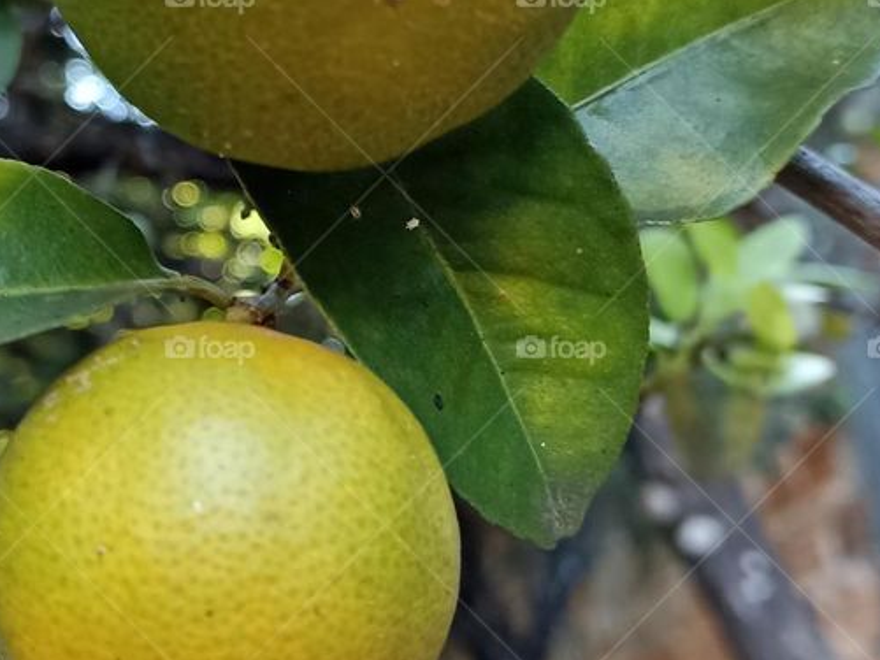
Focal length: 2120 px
the green leaf at column 485, row 302, width
(A) 31 mm
(B) 20 mm
(C) 13 mm
Answer: A
what is distance of the green leaf at column 485, row 302 to the camera
(A) 360 mm
(B) 222 mm
Answer: B
